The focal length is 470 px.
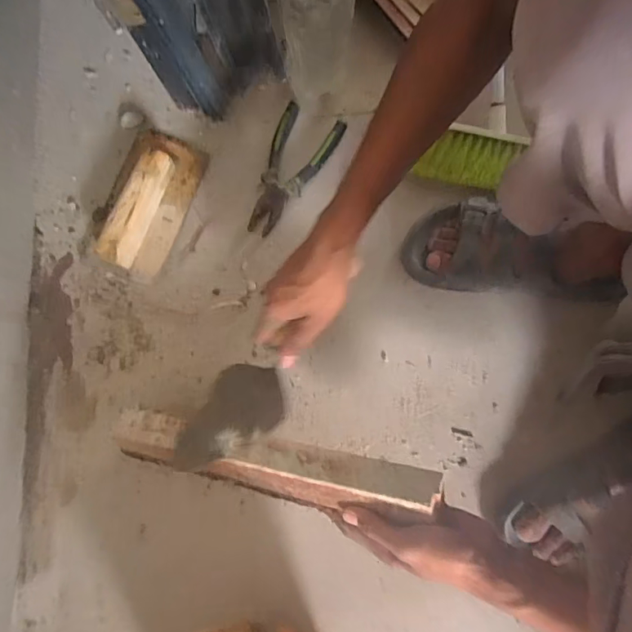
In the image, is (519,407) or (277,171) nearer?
(519,407)

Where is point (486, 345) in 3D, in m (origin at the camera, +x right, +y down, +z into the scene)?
(0.207, 0.036, 0.573)

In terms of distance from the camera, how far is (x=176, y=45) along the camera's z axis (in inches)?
19.75

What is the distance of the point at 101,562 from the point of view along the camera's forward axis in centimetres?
53.1

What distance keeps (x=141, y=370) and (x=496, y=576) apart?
439 mm

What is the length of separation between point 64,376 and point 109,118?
35.1cm

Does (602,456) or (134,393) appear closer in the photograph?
(602,456)

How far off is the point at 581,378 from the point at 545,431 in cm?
7.4

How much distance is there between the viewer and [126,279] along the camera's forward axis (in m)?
0.601

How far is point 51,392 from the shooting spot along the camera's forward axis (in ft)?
1.915

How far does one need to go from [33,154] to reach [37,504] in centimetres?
44.3

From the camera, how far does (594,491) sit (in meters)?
0.506

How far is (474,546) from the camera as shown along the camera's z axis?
383 mm

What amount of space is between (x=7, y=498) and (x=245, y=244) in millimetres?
394

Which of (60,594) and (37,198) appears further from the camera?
(37,198)

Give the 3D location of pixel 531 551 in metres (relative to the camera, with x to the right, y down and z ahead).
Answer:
(0.231, 0.253, 0.507)

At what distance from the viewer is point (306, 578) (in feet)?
1.782

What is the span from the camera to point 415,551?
38.2 cm

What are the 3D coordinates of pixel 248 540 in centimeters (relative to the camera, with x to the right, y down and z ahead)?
(-7.8, 26.1, 54.7)

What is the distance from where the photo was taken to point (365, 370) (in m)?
0.576

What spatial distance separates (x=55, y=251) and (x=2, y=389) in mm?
187
